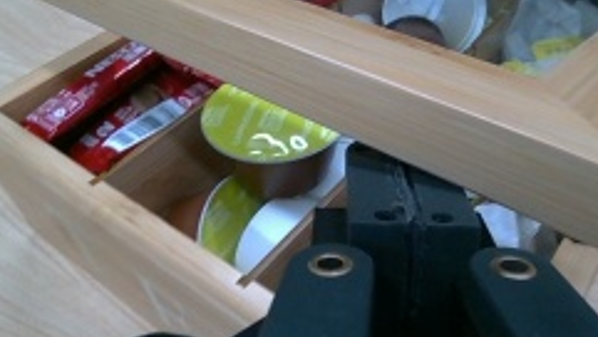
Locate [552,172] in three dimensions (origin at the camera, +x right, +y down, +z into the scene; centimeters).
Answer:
(3.7, 0.1, 7.5)

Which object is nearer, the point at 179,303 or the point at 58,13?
the point at 179,303

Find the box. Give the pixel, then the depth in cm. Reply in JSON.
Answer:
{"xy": [68, 199], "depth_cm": 18.6}

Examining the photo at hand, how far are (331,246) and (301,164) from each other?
0.336ft

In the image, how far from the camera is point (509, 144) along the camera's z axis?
77 millimetres

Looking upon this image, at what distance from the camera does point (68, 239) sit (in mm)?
228

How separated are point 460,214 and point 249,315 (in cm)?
8.4

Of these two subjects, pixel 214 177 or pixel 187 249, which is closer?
pixel 187 249

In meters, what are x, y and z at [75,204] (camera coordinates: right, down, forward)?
(-0.073, 0.012, 0.184)

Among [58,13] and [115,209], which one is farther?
[58,13]

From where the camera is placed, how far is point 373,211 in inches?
3.16

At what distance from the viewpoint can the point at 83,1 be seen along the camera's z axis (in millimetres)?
141

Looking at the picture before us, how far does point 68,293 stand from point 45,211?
4.7cm

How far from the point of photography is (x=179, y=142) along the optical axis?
211mm

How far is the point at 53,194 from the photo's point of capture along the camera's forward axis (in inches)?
7.62

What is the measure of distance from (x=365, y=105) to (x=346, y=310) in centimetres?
3.9

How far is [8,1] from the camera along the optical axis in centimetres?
45.4

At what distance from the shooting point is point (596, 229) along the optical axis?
0.244 ft
